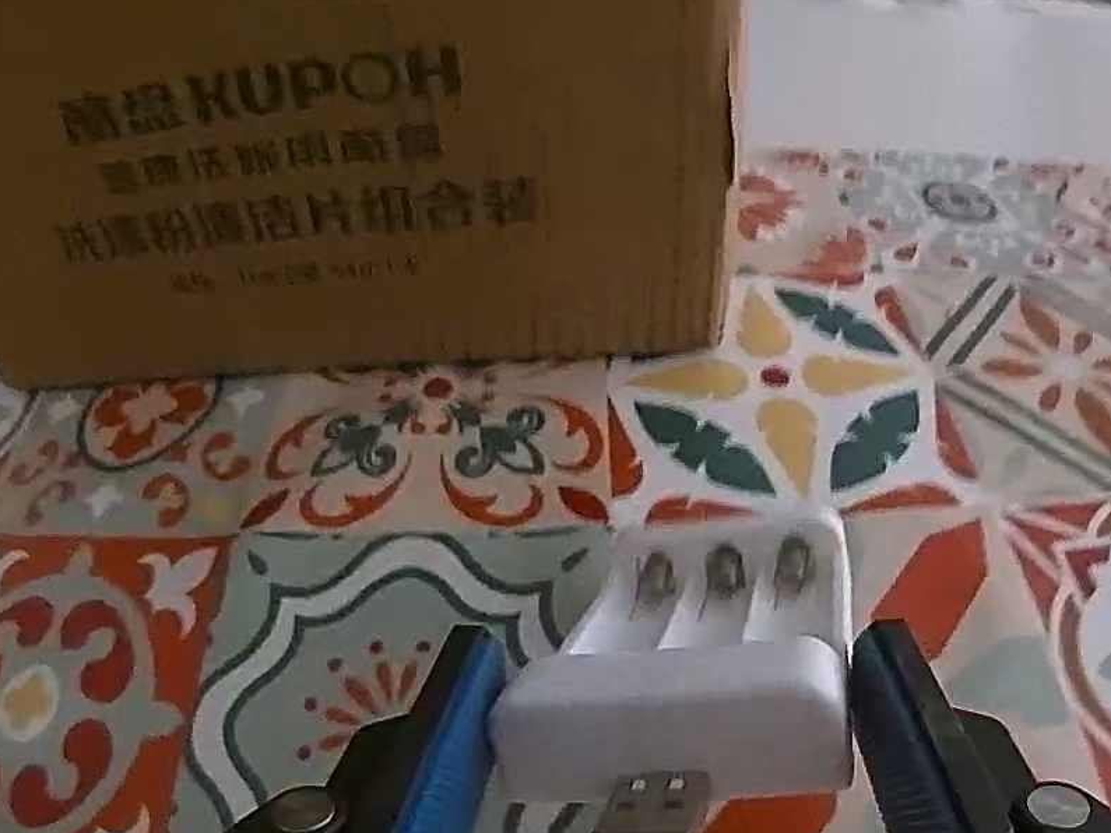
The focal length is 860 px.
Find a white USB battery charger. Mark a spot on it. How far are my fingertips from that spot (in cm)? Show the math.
Where the fingertips would meet: at (682, 659), depth ≈ 12.9 cm
White USB battery charger: at (698, 685), depth ≈ 10.0 cm
Forward = object depth - fingertip depth = 10.0 - 12.9 = -2.9 cm
Right of the fingertips ≈ 0.2 cm
Down from the fingertips ≈ -0.5 cm
Total distance = sqrt(forward^2 + right^2 + down^2) = sqrt((-2.9)^2 + 0.2^2 + (-0.5)^2) = 2.9 cm
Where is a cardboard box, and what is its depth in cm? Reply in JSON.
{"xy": [379, 74], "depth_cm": 16.7}
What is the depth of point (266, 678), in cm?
16.0
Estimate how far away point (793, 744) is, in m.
0.099
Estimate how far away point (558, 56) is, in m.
0.169
